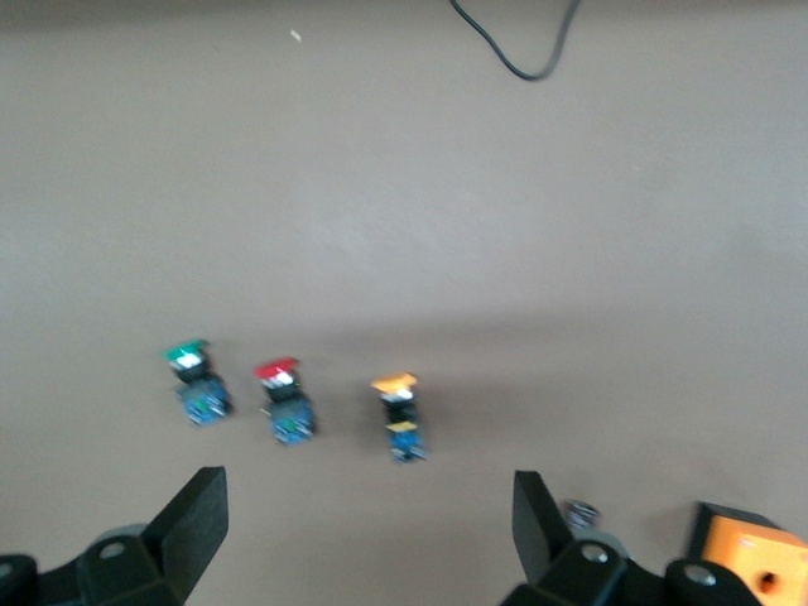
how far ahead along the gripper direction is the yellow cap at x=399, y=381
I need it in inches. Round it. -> around 12 inches
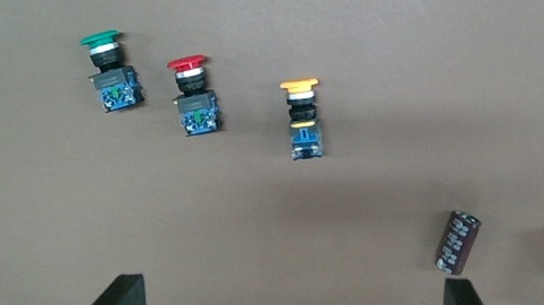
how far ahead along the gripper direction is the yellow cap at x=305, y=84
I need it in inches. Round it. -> around 14 inches
